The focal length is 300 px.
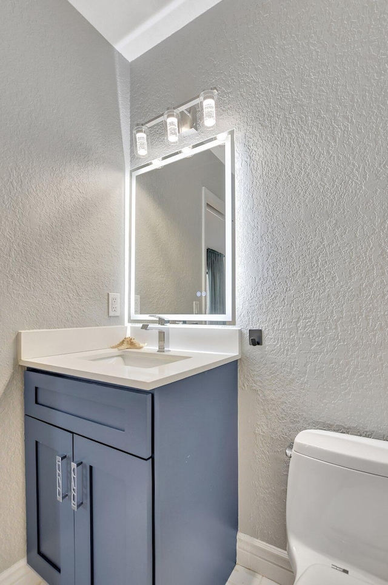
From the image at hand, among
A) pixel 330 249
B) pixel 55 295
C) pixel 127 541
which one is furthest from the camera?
pixel 55 295

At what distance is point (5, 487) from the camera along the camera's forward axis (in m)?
1.13

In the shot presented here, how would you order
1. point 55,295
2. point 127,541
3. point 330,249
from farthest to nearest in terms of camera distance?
point 55,295 > point 330,249 > point 127,541

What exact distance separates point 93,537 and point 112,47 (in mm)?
2255

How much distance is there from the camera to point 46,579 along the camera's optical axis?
3.62 feet

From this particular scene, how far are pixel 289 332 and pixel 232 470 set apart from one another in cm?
61

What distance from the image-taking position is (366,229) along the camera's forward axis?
1.02 meters

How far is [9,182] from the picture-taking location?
3.80 ft

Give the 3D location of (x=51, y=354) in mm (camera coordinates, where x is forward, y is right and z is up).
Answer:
(1267, -605, -261)

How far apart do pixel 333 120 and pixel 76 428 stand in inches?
55.8

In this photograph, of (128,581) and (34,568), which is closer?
(128,581)

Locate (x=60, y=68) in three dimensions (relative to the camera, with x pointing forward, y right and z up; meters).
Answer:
(1.37, -0.61, 1.03)

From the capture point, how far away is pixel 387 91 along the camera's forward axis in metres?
1.01

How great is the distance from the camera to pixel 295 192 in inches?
46.3

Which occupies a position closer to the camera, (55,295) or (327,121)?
(327,121)

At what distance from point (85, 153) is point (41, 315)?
2.66 ft

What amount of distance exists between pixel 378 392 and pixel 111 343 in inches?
46.3

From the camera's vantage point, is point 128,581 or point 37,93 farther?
point 37,93

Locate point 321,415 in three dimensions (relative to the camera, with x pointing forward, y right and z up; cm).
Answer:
(109, 46, -45)

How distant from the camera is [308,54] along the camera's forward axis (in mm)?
1166

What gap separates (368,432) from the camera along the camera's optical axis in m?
1.00

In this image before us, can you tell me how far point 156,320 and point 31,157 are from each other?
36.3 inches

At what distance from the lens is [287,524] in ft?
3.16
